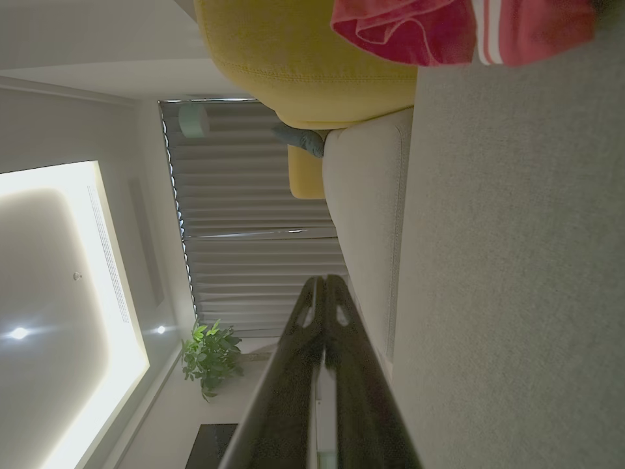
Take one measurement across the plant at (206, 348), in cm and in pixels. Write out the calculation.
Physical size ≈ 64.6 cm
Edges: (192, 330), (228, 377)
Apparent size = √((228 − 192)² + (377 − 330)²) = 59 px
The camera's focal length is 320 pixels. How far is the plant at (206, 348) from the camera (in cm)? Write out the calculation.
Distance = focal length × physical size ÷ apparent size = 320 × 64.6 ÷ 59 = 350.4 cm
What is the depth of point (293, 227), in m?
3.90
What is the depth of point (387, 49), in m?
0.21
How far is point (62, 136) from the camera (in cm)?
234.3
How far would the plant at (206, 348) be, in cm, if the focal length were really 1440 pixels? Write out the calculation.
Distance = focal length × physical size ÷ apparent size = 1440 × 64.6 ÷ 59 = 1576.7 cm
